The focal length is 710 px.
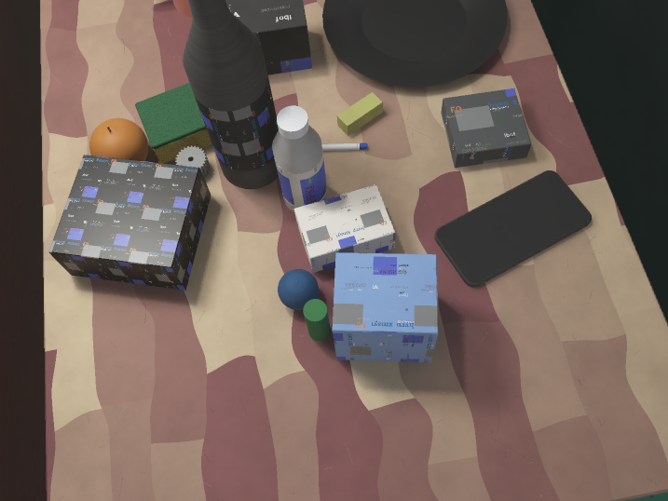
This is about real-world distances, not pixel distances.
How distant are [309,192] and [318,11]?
0.30 meters

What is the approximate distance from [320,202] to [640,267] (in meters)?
0.35

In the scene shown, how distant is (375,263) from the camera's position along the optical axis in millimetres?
672

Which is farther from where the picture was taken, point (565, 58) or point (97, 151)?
point (565, 58)

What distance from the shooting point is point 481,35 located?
885 millimetres

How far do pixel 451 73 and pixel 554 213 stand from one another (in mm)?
216

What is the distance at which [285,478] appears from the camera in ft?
2.24

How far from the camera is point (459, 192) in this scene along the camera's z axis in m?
0.81

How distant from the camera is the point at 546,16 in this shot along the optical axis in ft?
5.41

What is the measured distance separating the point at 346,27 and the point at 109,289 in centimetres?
43.6

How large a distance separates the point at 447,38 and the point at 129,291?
495mm

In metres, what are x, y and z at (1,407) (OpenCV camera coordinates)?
(-0.377, 0.178, 0.806)

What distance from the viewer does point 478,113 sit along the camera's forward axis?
2.672 feet

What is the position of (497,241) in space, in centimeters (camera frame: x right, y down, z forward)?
(17.6, -1.0, 76.8)

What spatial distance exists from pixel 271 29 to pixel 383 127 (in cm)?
17.2

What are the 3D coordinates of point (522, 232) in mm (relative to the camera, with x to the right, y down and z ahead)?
(203, -20, 771)

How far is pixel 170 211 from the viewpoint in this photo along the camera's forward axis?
74.3 centimetres

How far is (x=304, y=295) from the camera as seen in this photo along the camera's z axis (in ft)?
2.37

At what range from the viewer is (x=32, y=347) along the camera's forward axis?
92.2cm
